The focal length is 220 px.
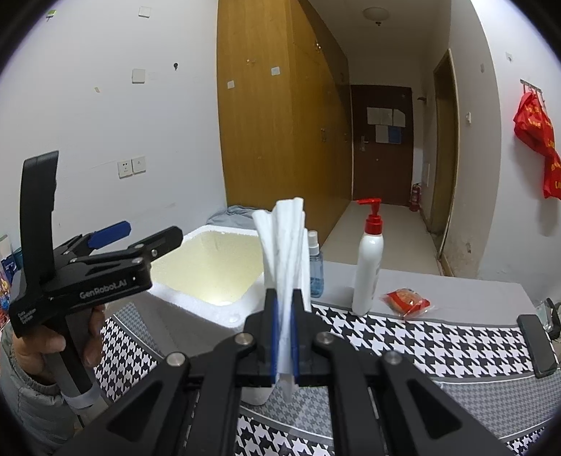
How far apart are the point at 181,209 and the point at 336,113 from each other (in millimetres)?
2036

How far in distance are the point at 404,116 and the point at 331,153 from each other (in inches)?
74.70

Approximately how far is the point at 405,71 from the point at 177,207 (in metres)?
3.813

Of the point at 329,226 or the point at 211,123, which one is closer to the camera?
the point at 211,123

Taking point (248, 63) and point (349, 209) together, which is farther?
point (349, 209)

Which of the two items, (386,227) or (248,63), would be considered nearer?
(248,63)

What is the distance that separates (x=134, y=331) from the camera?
0.324m

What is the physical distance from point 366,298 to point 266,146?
128.9 cm

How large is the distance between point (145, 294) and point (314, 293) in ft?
1.019

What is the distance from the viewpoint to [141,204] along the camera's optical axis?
3.414ft

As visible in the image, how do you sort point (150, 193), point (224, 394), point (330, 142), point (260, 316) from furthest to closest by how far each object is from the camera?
point (330, 142)
point (150, 193)
point (260, 316)
point (224, 394)

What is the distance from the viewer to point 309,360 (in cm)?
6.7

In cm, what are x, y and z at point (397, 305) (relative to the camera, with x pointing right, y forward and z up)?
(21.0, 34.2, -13.7)

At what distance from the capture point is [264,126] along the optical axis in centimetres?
136.3

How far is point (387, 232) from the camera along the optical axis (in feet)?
7.939

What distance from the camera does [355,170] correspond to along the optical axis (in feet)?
11.680

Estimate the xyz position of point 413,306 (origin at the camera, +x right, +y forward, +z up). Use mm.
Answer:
(232, 320, -134)

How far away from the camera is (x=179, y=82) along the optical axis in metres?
1.081

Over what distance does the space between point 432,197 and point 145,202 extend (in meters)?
2.903

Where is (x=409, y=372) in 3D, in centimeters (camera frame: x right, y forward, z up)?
(4.1, 5.0, -4.5)

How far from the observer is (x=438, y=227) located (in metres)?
2.245

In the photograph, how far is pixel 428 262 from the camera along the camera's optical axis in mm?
1742

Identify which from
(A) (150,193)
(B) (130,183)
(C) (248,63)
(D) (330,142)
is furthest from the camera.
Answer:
(D) (330,142)
